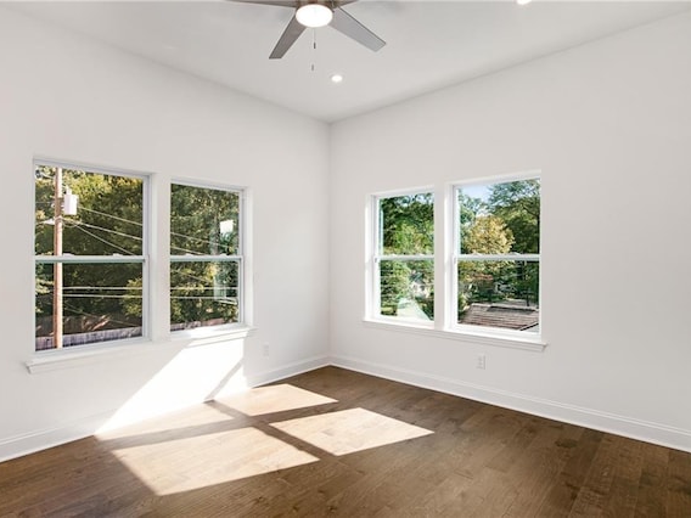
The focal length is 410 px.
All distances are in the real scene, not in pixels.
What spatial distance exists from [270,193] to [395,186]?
4.60ft

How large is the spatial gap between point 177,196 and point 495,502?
3.45 metres

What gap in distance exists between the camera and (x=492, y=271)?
3993mm

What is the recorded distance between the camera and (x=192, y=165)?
3.78 m

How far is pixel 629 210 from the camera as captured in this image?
3.12m

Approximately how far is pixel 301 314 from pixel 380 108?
2571mm

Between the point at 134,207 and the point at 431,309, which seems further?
the point at 431,309

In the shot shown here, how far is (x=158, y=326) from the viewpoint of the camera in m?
3.58

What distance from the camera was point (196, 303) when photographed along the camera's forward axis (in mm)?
3950

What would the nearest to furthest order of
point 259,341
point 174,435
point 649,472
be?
point 649,472 < point 174,435 < point 259,341

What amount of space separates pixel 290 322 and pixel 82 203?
241 centimetres

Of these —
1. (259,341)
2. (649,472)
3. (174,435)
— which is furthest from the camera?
(259,341)

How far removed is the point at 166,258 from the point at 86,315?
0.76m

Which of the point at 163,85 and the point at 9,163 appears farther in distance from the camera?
the point at 163,85

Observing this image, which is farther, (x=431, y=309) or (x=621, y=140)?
(x=431, y=309)

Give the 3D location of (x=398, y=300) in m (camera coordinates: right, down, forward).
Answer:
(0.61, 0.49, 4.74)

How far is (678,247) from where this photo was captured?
2930 mm

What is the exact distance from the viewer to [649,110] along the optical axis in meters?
3.04

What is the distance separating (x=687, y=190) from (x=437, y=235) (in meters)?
1.99

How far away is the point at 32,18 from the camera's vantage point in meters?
2.85

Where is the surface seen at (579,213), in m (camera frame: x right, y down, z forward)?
(1.91, -0.37, 3.35)

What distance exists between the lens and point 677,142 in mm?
2936

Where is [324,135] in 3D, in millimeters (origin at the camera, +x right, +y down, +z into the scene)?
(-273, -1572, 5155)
